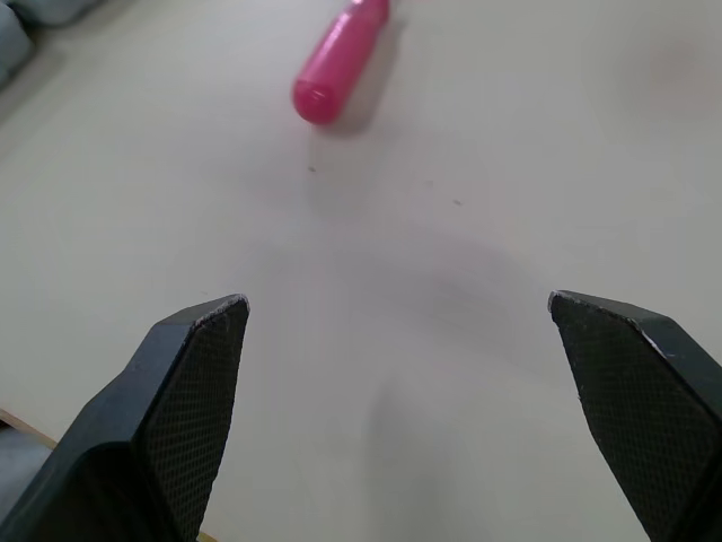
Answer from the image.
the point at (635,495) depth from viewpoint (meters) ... 0.071
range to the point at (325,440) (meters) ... 0.122
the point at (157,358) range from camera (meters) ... 0.066
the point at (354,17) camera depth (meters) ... 0.200
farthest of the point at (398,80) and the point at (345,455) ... point at (398,80)
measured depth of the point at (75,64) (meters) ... 0.217
